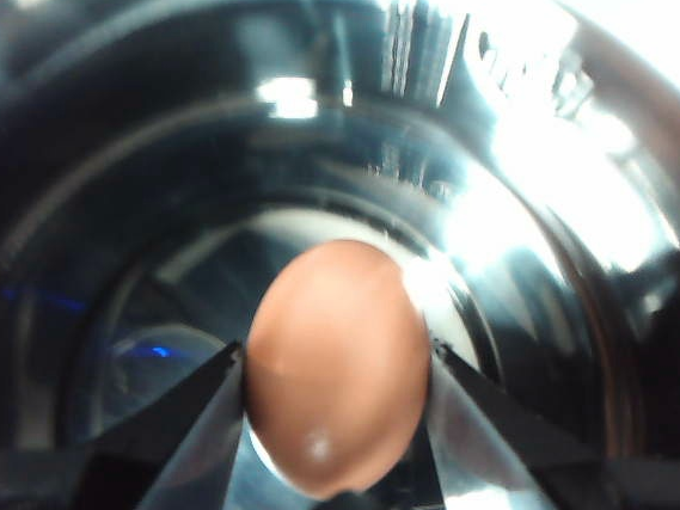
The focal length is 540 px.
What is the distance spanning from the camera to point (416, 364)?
0.388 feet

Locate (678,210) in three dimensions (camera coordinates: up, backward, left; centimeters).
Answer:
(0.9, -10.6, -6.7)

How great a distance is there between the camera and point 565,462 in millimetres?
81

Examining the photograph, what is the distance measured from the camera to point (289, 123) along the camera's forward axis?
164mm

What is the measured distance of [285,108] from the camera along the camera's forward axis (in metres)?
0.160

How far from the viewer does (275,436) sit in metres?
0.114

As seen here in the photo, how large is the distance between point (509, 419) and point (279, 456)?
0.049 m

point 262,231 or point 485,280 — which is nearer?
point 485,280

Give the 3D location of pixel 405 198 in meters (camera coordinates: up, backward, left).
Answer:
(0.018, -0.173, -0.021)

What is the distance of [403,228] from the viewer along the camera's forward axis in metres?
0.181

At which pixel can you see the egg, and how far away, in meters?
(336, 364), 0.111 meters

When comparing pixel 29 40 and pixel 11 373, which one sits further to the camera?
pixel 11 373

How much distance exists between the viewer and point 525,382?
0.526 ft

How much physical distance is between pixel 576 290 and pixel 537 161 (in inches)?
1.36

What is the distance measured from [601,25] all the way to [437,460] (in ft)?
0.342

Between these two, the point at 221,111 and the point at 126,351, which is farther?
the point at 126,351

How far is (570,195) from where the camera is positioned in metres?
0.129
